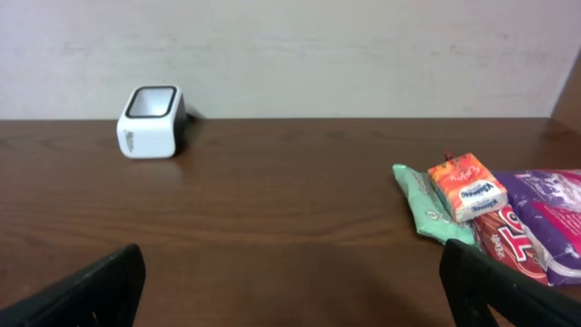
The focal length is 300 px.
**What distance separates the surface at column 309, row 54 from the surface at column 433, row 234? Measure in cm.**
38.7 cm.

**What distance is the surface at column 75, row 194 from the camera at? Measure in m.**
0.401 m.

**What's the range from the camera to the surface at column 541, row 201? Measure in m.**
0.300 m.

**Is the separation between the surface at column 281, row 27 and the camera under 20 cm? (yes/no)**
No.

